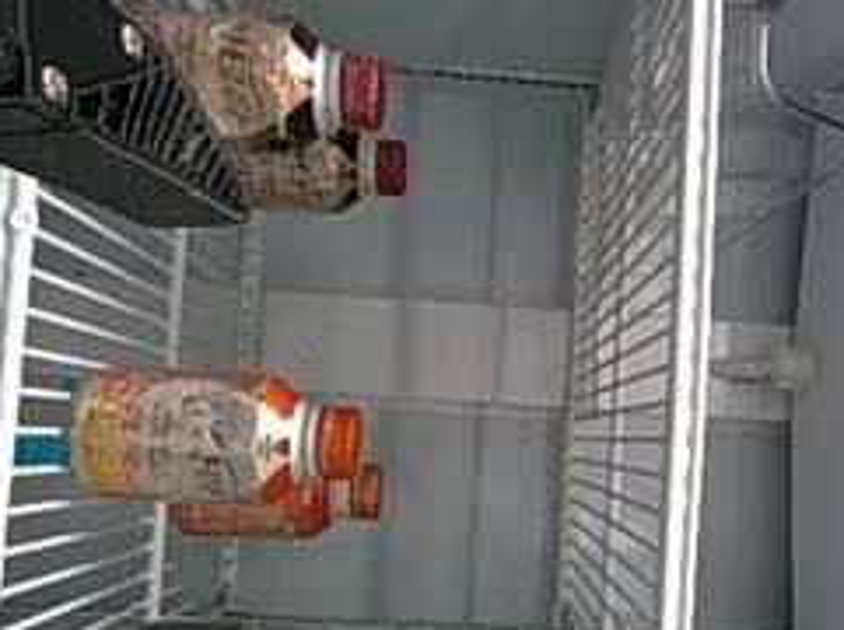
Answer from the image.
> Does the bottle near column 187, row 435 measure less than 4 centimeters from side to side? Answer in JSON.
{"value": false}
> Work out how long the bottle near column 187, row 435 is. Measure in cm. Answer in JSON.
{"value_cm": 13.2}
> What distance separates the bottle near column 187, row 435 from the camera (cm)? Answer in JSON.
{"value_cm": 35.1}
